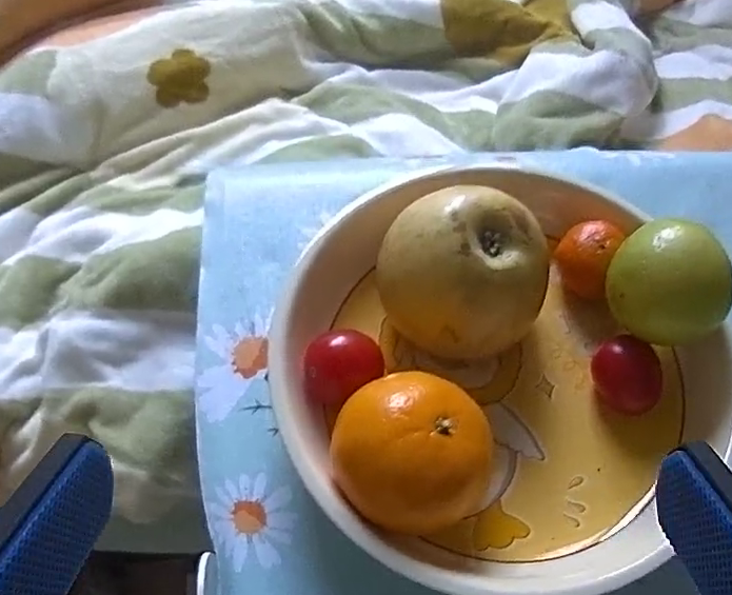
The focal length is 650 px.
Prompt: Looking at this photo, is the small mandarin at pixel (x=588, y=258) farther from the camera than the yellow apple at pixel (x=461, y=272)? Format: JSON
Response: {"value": true}

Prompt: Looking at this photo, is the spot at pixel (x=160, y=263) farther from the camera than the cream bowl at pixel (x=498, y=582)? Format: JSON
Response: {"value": true}

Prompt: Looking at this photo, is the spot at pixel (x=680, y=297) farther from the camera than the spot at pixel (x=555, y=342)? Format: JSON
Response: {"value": false}

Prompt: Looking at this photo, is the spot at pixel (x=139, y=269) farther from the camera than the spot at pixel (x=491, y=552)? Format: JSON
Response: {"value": true}

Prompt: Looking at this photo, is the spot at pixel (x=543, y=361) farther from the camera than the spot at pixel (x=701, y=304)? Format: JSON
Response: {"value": true}

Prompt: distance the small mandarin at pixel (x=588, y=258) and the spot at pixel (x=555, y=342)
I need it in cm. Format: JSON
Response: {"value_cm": 4.1}

